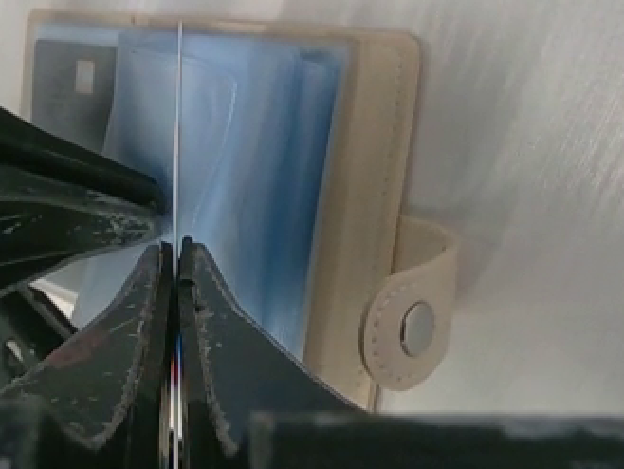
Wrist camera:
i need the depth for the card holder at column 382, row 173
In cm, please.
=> The depth is 17.9 cm.
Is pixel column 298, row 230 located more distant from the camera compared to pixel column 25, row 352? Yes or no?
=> no
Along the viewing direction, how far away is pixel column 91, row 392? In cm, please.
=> Approximately 7.7 cm.
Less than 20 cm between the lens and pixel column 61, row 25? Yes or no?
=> no
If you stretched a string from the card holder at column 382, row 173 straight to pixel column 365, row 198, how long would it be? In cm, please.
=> Straight line: 0.8 cm.
